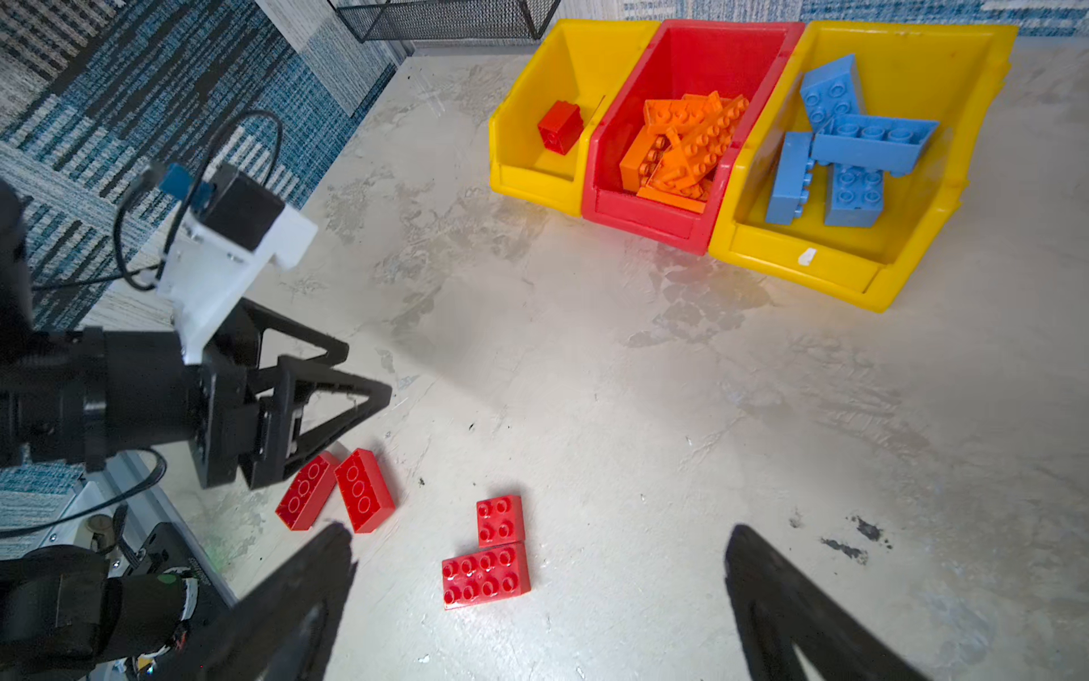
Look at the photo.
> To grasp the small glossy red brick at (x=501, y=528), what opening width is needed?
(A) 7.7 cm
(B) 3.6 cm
B
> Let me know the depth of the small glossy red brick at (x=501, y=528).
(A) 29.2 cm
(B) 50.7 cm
A
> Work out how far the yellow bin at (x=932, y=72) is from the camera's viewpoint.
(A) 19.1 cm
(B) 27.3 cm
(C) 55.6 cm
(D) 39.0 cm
B
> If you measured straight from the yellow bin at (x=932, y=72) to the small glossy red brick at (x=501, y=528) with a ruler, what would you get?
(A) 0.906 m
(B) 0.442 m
B
